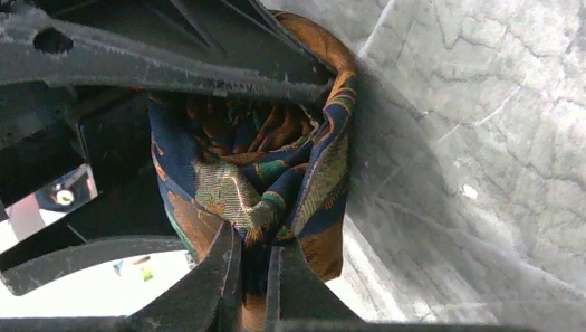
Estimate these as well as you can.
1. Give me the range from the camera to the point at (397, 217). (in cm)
Depth: 15 cm.
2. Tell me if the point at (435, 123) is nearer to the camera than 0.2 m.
yes
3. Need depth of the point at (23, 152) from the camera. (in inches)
Maybe 7 in.
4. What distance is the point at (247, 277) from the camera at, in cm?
It's about 10 cm away.
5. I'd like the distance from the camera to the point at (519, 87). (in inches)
The depth is 4 in.
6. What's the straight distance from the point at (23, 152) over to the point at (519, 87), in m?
Close to 0.17 m.
